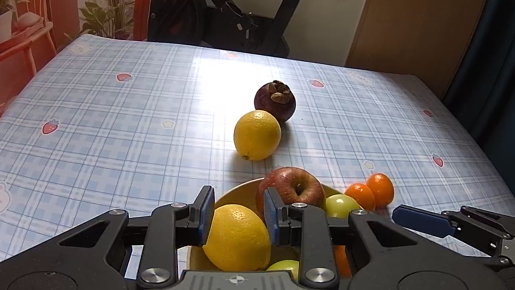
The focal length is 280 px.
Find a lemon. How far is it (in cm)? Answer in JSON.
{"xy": [256, 135], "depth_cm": 31.5}
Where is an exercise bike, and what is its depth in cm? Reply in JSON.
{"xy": [182, 17], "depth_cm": 121.3}
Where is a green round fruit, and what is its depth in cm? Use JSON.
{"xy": [339, 204], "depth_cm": 25.0}
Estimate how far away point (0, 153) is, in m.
0.277
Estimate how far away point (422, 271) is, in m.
0.053
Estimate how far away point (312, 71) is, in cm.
56.6
